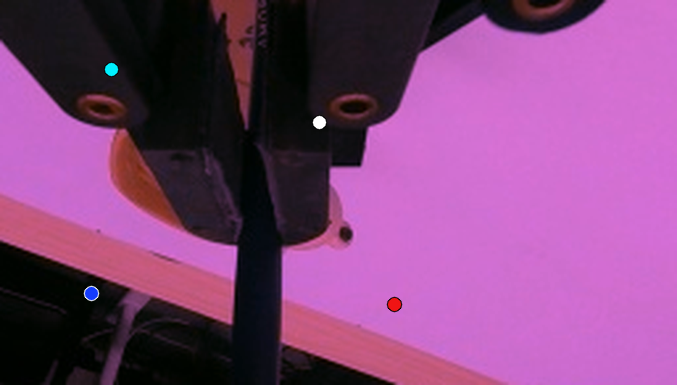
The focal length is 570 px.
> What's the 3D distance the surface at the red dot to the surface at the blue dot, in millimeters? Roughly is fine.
815 millimetres
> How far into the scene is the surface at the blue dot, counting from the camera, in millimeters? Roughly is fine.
1037 millimetres
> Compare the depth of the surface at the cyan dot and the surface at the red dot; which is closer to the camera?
the surface at the cyan dot
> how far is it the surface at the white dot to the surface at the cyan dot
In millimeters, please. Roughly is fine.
25 millimetres
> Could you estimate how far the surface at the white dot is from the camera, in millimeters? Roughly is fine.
71 millimetres
